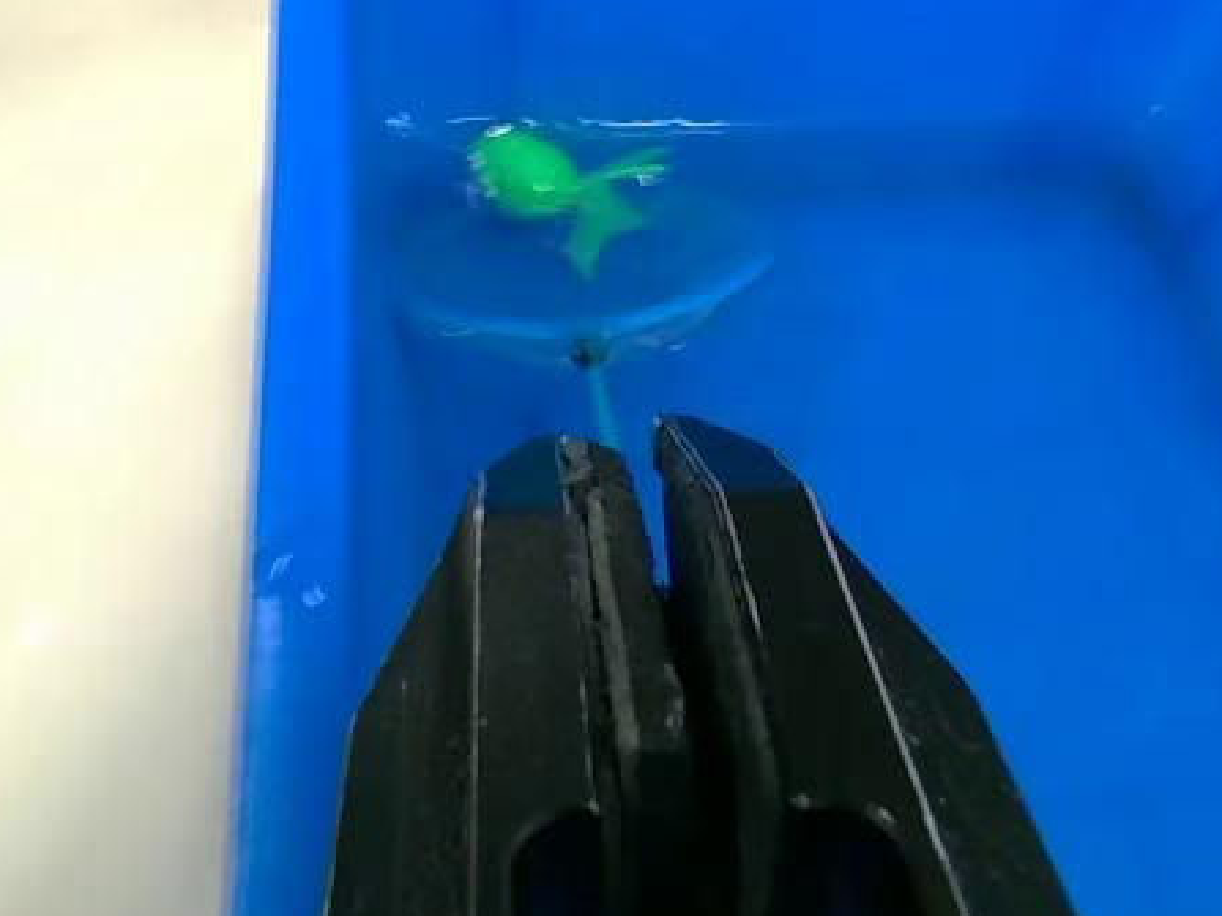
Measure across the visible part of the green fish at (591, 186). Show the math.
Real span ≈ 3.0 cm
Opposite edges: (522, 128), (639, 226)
Span in the image = sqrt((639 - 522)^2 + (226 - 128)^2) = 153 px
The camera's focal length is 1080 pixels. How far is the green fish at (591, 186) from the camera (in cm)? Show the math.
Distance = focal length * real span / span in the image = 1080 * 3.0 / 153 = 21.2 cm
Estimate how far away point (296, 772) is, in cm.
10.1
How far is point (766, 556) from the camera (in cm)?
6.9
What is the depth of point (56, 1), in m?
0.29
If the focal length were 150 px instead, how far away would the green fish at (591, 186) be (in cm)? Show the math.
Distance = focal length * real span / span in the image = 150 * 3.0 / 153 = 2.9 cm
